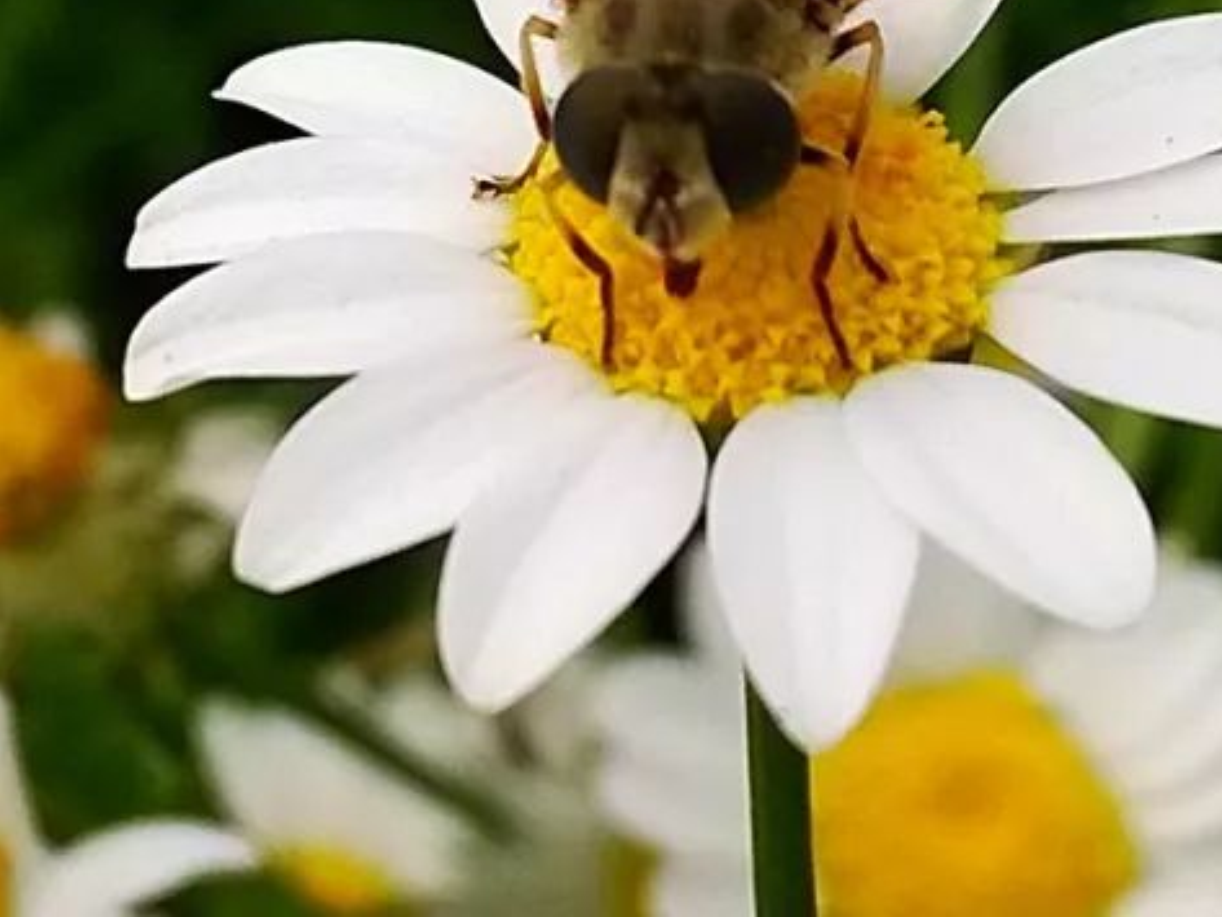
The range from the camera to the yellow disc floret at (773, 269) is 117 mm.
Seen from the camera, the spot at pixel (16, 479) lies at a depth of 156 mm.
The spot at pixel (613, 218) is at a depth of 117 mm.
Measured from the camera, the spot at pixel (856, 249) is 118 mm away.
The real-world distance between the spot at pixel (1019, 213) and the yellow disc floret at (773, 269) is approximately 8 mm.
In this image, the depth of the spot at pixel (1019, 213) is roughly 121 mm.
